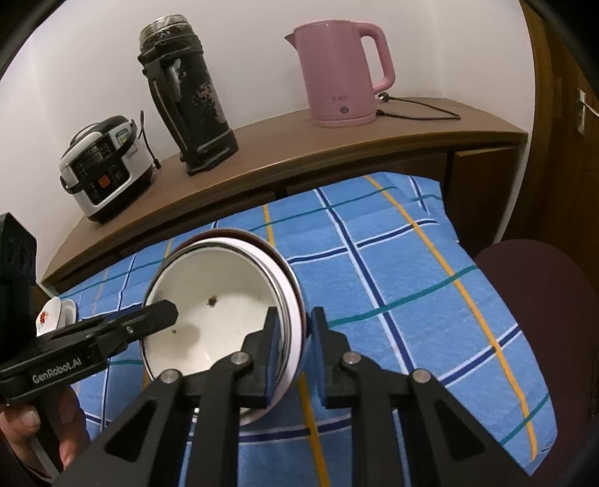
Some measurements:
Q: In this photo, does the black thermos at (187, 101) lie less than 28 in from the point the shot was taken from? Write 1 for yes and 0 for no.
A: 1
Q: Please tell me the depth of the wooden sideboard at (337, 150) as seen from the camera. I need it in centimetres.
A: About 31.6 cm.
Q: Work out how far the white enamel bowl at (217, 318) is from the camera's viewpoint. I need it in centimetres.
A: It's about 15.1 cm away.
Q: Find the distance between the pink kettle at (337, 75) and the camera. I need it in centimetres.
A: 31.9 cm.
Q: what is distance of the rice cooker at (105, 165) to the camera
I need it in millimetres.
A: It's 313 mm away.
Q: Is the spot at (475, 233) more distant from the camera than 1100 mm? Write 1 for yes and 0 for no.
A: 0
